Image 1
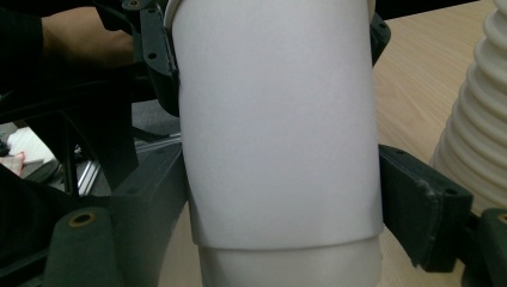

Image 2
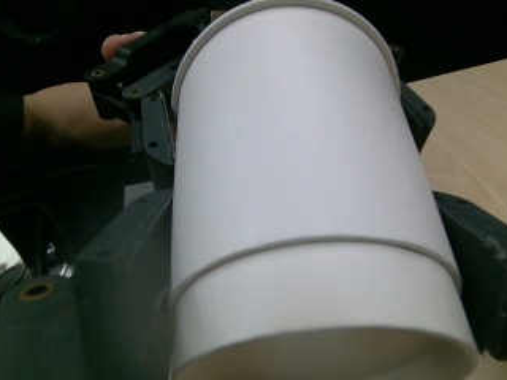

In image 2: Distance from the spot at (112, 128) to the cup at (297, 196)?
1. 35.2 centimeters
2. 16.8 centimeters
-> 1
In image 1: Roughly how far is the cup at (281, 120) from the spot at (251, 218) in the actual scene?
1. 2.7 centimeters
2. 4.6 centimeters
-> 1
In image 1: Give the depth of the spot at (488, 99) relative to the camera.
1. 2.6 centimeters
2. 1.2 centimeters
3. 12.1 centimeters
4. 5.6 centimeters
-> 3
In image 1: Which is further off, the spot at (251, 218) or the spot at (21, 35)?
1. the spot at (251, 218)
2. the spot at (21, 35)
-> 2
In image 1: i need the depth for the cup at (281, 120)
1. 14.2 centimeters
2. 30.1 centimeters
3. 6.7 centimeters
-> 3
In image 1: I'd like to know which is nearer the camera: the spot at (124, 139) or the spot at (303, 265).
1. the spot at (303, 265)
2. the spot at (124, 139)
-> 1
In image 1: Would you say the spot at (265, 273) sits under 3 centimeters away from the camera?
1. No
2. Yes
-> 1
